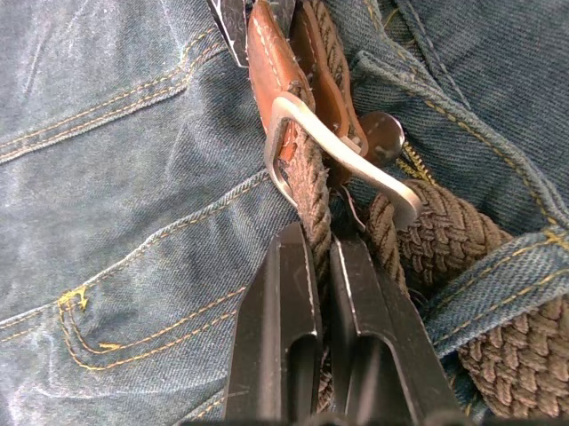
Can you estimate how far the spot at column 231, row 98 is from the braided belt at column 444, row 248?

Around 94 mm

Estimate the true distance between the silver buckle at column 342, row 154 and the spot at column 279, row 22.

Around 43 mm

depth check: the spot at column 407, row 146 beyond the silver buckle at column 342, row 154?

Yes

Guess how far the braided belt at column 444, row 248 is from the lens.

Around 82 mm

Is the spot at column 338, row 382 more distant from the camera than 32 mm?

Yes

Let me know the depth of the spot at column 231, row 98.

Around 134 mm

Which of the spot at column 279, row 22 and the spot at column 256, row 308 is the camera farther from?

The spot at column 279, row 22

